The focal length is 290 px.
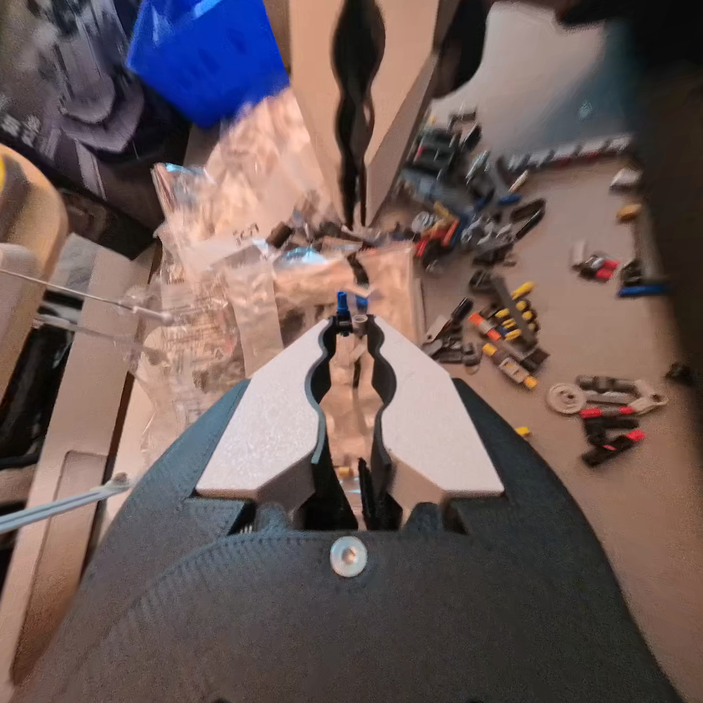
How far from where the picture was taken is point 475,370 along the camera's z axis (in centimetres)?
21.1

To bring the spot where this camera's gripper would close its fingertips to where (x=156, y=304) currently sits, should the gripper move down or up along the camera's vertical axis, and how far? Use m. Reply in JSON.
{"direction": "up", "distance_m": 0.041}

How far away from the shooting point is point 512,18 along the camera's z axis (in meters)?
0.271

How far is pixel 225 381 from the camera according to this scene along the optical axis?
0.907ft

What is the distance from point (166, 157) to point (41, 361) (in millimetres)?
973

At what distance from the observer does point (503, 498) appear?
62 millimetres

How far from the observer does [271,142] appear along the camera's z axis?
0.275 metres

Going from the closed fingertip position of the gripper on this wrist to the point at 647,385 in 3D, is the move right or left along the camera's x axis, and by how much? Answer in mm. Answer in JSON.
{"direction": "right", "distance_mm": 168}

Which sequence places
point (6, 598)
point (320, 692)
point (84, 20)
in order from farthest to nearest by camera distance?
point (6, 598)
point (84, 20)
point (320, 692)

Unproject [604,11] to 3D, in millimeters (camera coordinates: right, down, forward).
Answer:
(160, -215, 187)

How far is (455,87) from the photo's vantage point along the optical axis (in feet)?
0.471

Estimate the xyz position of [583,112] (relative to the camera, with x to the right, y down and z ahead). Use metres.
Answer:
(0.176, -0.182, 0.224)

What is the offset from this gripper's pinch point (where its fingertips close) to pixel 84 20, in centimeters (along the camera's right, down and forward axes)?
(-30.9, -36.6, 18.9)

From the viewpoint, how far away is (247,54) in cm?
34.9

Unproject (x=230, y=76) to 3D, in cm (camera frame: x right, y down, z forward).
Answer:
(-15.2, -34.6, 37.1)

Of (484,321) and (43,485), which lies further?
(43,485)

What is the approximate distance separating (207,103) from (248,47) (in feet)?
0.333

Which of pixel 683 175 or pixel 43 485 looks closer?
pixel 683 175

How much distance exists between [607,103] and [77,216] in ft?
1.788

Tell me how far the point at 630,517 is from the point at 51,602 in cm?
56.2

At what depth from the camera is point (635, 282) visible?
0.182 metres

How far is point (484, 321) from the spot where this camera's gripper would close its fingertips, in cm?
10.5

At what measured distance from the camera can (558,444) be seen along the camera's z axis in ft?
0.596

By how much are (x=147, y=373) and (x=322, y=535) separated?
0.373m

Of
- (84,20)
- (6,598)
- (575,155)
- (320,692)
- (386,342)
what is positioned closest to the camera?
(320,692)

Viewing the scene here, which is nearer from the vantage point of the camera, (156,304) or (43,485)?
(156,304)

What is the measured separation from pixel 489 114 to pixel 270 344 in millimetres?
277
